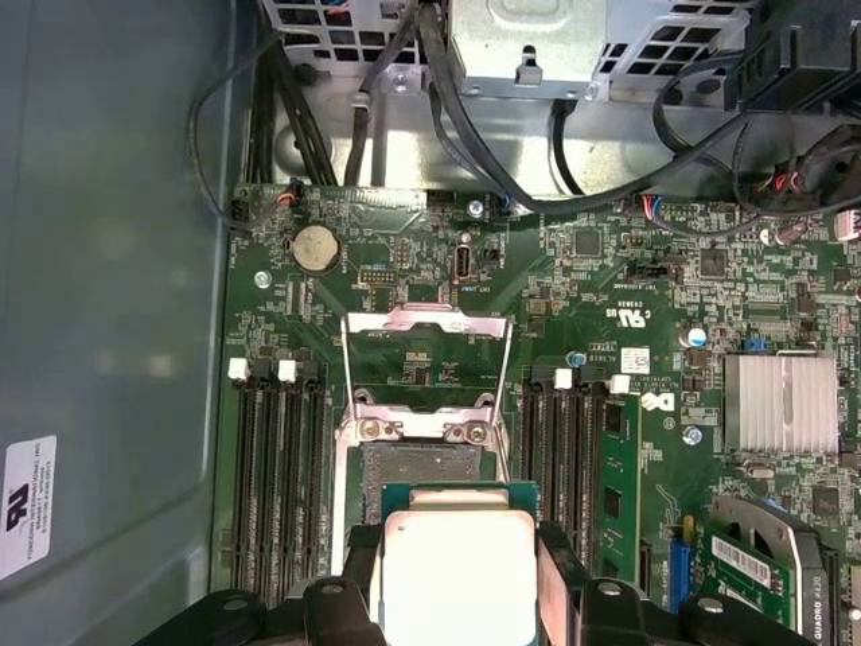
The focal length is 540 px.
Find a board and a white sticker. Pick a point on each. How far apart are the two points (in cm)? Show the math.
Board: at (404, 290), depth ≈ 24.0 cm
White sticker: at (28, 501), depth ≈ 12.5 cm
Gap across the image ≈ 10.2 cm
Depth gap = 24.0 - 12.5 = 11.5 cm
Straight-line distance = √(gap across the image² + depth gap²) = √(10.2² + 11.5²) = 15.4 cm
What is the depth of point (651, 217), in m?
0.226
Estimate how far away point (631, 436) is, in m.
0.209
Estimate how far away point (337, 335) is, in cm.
23.8
